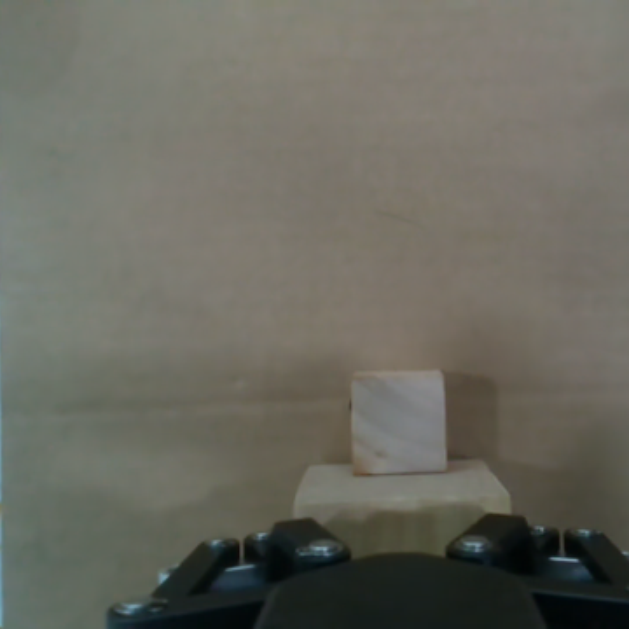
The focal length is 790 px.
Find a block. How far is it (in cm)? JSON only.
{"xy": [397, 395], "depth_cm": 21.5}
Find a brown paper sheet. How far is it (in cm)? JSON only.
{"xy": [331, 189], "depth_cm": 28.3}
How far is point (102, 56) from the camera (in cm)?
28.3
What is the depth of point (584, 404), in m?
0.28
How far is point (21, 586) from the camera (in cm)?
27.6
